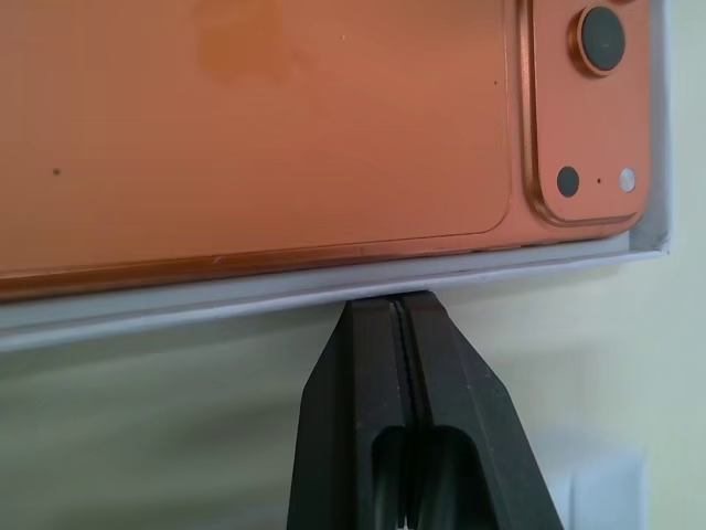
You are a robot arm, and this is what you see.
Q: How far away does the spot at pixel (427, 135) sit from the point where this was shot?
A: 89 millimetres
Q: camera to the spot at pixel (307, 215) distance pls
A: 80 millimetres
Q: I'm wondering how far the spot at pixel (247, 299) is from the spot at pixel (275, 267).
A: 8 millimetres
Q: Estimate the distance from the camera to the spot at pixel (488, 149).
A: 94 millimetres
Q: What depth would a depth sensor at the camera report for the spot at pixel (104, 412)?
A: 88 millimetres
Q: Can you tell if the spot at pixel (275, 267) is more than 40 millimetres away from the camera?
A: yes
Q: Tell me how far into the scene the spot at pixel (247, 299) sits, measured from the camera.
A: 81 millimetres
